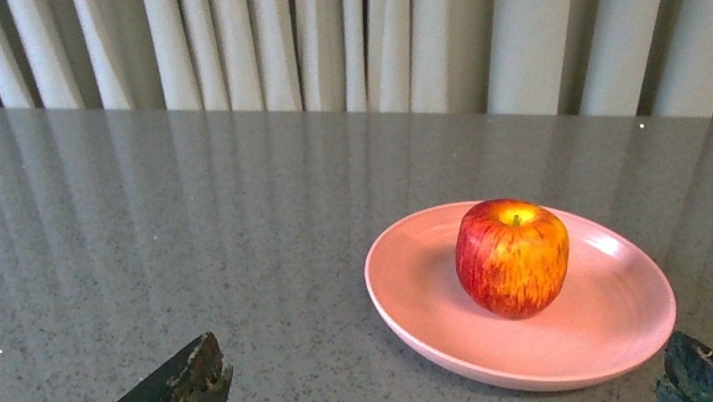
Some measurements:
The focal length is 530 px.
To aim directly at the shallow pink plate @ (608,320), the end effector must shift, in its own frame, down.
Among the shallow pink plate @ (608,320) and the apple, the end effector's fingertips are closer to the apple.
